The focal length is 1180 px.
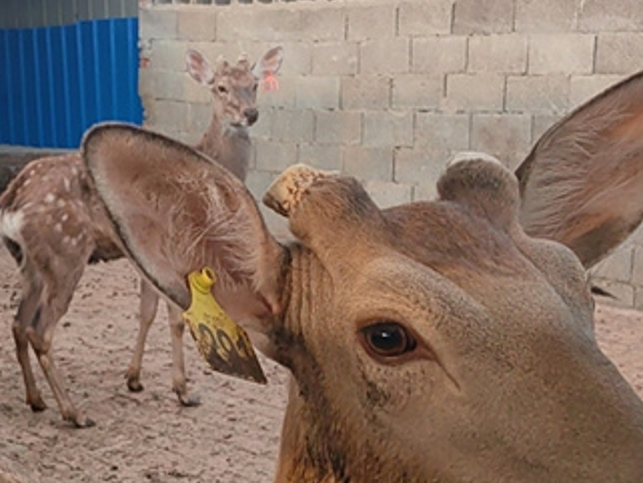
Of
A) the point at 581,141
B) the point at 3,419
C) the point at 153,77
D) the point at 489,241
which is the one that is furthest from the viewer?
the point at 153,77

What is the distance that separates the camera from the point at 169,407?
6.51 m

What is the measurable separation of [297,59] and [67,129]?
4278 millimetres

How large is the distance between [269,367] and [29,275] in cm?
169

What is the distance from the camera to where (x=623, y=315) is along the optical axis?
28.3 ft

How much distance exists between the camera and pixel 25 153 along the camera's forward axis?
14184 mm

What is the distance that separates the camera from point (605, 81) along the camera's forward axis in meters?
8.54

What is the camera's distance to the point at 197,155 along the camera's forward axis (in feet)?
5.53

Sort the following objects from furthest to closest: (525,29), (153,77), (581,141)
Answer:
(153,77) > (525,29) > (581,141)

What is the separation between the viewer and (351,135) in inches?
406

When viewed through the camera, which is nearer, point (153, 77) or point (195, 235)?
point (195, 235)

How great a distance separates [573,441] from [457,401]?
0.15m

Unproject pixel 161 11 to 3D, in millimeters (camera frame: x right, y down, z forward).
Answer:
(-1683, -2407, 12338)

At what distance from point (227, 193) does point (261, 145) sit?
9.59m

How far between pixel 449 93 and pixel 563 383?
821 centimetres

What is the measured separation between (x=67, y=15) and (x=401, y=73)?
5744 millimetres

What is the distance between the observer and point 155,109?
1263 centimetres

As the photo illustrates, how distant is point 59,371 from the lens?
712 cm

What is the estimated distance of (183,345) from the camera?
7.46 m

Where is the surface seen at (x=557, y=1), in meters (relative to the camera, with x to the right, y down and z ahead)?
(1.64, -1.70, 8.81)

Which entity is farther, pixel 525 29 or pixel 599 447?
pixel 525 29

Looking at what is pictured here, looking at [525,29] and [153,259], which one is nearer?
[153,259]

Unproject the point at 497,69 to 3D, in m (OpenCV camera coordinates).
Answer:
(1.29, -1.28, 9.20)
